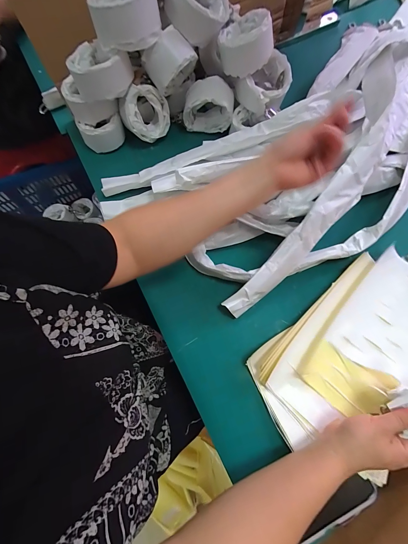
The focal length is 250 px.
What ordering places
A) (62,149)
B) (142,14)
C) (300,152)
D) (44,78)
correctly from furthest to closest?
(62,149) → (44,78) → (142,14) → (300,152)

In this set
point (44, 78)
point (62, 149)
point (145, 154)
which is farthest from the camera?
point (62, 149)

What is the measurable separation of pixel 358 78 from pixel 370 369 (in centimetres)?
55.5

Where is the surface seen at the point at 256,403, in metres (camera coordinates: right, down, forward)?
(0.076, 0.195, 0.380)

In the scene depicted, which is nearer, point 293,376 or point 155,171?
point 293,376

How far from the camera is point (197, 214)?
320mm

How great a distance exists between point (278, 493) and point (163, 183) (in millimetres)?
452

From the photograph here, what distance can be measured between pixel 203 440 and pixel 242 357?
755 mm

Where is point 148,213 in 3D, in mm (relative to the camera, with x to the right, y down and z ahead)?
(-74, -77, 323)

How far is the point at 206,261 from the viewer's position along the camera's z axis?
41.6cm

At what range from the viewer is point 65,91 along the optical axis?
44.3 centimetres

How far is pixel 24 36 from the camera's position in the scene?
0.629m

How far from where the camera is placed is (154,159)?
0.541 meters

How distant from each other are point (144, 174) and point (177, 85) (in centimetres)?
20.0

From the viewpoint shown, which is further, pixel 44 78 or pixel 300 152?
pixel 44 78

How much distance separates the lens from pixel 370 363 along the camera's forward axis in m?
0.387

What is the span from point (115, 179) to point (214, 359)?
372 millimetres

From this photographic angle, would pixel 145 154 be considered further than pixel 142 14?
Yes

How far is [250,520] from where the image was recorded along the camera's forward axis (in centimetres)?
27.0

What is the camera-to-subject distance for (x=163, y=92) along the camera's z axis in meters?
0.468

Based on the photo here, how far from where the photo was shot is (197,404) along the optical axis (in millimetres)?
381

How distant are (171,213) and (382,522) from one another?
1.509 ft

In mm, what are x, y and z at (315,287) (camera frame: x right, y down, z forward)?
(191, 25, 441)
